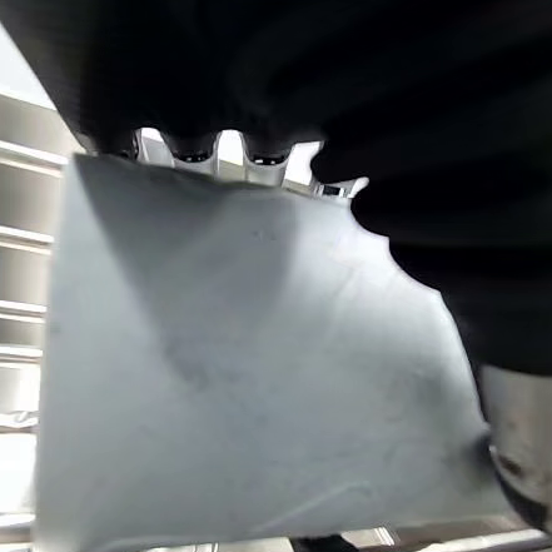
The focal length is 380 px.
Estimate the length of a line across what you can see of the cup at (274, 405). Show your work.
Physical span ≈ 7.7 cm
Opposite edges: (271, 537), (280, 189)
Span in the image = √((280 − 271)² + (537 − 189)²) = 348 px
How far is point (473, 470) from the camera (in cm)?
8.3
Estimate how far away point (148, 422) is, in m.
0.068
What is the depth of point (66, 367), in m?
0.068
